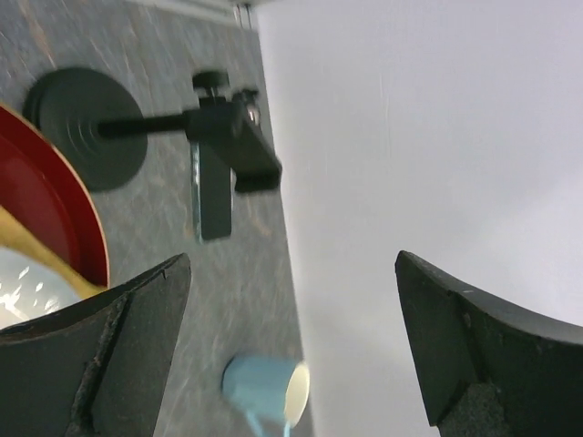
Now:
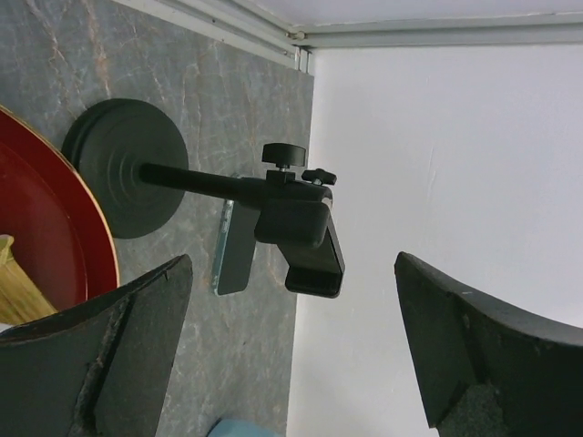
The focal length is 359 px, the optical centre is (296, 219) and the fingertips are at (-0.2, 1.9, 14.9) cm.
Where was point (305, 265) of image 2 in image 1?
[247, 169]
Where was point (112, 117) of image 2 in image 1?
[60, 83]
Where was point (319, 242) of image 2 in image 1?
[237, 130]
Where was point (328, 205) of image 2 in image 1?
[249, 108]
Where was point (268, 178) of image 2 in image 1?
[201, 105]
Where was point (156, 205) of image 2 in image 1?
[122, 160]
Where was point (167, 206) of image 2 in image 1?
[132, 160]
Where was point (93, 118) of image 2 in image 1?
[43, 86]
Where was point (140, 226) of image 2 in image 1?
[112, 180]
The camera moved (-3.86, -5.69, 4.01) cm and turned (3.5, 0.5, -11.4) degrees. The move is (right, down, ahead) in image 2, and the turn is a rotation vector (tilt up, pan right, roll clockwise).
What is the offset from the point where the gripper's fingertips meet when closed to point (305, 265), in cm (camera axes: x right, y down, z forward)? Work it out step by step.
In image 1: (247, 169)
Lens distortion: small
Corrected for the turn = (247, 169) rotated by (-3.5, -0.5, 11.4) degrees = (253, 182)
Shift in y = 182 - 265 = -83 px
Pixels from centre = 182 - 219 = -37 px
Depth = (focal length · move down - pixels from centre · move ahead) / shift = (359 · (-5.69) - (-37) · 4.01) / (-83) = (-2042.71 - (-148.37)) / (-83) = -1894.34 / (-83) = 22.8 cm
Right of the camera = (x - centre x) · depth / focal length = (305 - 296) · 22.8 / 359 = 0.6 cm
Down from the camera = (y - centre y) · depth / focal length = (265 - 219) · 22.8 / 359 = 2.9 cm
Offset = (right, down, depth) - fingertips = (0.6, 2.9, 22.8) - (-0.2, 1.9, 14.9) = (0.8, 1.0, 7.9) cm
Between the fingers? no
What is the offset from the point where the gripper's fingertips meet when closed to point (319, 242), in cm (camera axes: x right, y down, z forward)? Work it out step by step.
In image 1: (237, 130)
Lens distortion: small
Corrected for the turn = (237, 130) rotated by (-3.5, -0.5, 11.4) degrees = (251, 143)
Shift in y = 143 - 242 = -99 px
Pixels from centre = 143 - 219 = -76 px
Depth = (focal length · move down - pixels from centre · move ahead) / shift = (359 · (-5.69) - (-76) · 4.01) / (-99) = (-2042.71 - (-304.76)) / (-99) = -1737.95 / (-99) = 17.6 cm
Right of the camera = (x - centre x) · depth / focal length = (319 - 296) · 17.6 / 359 = 1.1 cm
Down from the camera = (y - centre y) · depth / focal length = (242 - 219) · 17.6 / 359 = 1.1 cm
Offset = (right, down, depth) - fingertips = (1.1, 1.1, 17.6) - (-0.2, 1.9, 14.9) = (1.3, -0.8, 2.7) cm
Between the fingers? no
